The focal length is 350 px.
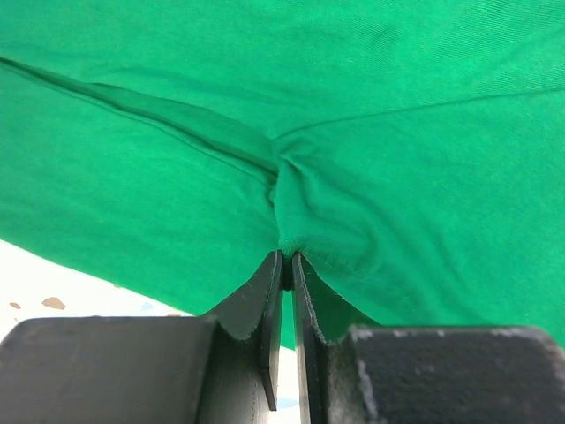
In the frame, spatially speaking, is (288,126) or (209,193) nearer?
(288,126)

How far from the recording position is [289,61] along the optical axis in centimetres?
15.2

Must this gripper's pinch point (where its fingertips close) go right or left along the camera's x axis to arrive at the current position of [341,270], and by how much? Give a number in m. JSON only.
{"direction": "right", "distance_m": 0.027}

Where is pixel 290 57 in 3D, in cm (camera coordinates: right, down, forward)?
(0.0, -7.0, 15.1)

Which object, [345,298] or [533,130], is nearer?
[533,130]

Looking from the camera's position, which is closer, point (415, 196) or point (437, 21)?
point (437, 21)

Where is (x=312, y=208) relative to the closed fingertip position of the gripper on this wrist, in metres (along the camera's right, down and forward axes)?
(0.013, -0.022, 0.018)

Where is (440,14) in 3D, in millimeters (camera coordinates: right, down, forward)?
(60, -81, 137)

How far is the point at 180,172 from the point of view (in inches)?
7.10

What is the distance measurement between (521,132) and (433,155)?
0.04 m

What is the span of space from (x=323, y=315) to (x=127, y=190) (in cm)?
15.1

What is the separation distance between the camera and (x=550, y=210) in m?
0.16

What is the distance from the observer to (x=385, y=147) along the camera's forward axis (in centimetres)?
15.8

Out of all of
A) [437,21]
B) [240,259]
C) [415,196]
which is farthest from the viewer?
[240,259]

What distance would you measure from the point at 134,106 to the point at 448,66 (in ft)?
0.48

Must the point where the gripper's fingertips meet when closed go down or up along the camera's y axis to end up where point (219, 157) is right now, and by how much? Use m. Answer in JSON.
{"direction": "up", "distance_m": 0.047}

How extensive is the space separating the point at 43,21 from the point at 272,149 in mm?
125

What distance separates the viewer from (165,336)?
0.03 meters

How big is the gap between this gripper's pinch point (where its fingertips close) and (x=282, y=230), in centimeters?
1.9

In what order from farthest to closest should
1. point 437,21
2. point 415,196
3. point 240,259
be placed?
point 240,259 → point 415,196 → point 437,21

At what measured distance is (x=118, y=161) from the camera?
18.4 centimetres

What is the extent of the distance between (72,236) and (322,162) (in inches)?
6.08

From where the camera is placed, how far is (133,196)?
0.19m

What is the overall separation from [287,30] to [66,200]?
0.15 m

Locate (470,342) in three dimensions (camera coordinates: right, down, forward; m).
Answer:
(0.017, 0.012, 0.032)

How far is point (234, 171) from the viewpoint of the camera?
0.17 m

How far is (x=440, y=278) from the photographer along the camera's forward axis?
0.17m
